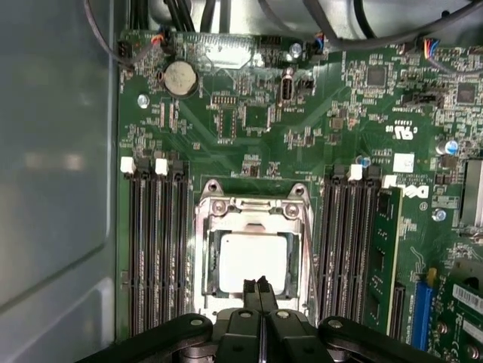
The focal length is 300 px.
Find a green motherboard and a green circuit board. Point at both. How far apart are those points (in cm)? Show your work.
Green motherboard: at (253, 116), depth ≈ 19.0 cm
Green circuit board: at (356, 109), depth ≈ 18.9 cm
Difference across the image ≈ 6.5 cm
Depth difference = 19.0 − 18.9 = 0.1 cm
Distance = √(difference across the image² + depth difference²) = √(6.5² + 0.1²) = 6.5 cm
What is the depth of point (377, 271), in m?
0.18
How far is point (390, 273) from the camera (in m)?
0.17
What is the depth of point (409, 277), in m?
0.20
